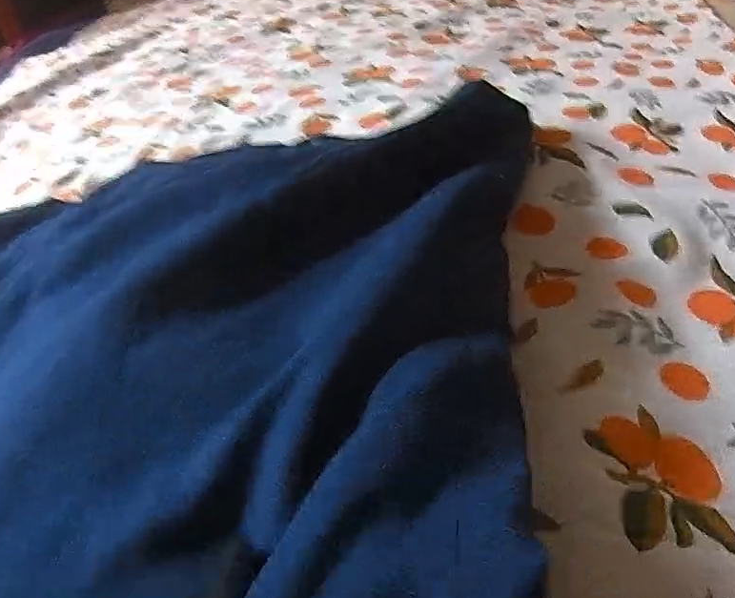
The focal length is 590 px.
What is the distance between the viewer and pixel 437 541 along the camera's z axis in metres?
0.105

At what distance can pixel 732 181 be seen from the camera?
29.0 cm

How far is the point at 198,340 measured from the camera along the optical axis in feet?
0.555

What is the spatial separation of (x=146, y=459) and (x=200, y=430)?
0.017 metres

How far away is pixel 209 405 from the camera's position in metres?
0.150

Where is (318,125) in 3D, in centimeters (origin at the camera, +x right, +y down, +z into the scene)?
(-3.4, -12.6, 41.1)

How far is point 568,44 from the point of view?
500 mm

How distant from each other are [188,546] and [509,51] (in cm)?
50.2

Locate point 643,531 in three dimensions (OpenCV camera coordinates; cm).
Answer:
(7.1, 5.6, 12.8)

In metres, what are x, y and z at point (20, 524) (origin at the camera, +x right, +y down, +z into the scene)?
(-0.095, 0.057, 0.130)

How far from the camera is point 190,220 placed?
21.6cm

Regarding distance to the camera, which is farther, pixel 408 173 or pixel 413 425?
pixel 408 173

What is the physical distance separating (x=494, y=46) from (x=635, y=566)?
1.634 feet

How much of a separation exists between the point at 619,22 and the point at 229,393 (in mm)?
596

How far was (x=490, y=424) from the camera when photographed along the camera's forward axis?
13.4cm

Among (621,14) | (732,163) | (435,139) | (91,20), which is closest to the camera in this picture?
(435,139)

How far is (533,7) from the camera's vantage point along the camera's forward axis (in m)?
0.624

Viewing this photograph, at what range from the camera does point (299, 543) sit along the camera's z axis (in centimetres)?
10.3

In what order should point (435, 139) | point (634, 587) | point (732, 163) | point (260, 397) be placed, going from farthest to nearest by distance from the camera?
point (732, 163)
point (435, 139)
point (260, 397)
point (634, 587)

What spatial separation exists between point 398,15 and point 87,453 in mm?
645

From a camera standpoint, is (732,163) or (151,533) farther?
(732,163)

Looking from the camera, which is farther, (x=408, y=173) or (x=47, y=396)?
(x=408, y=173)

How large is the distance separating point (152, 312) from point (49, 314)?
55 mm
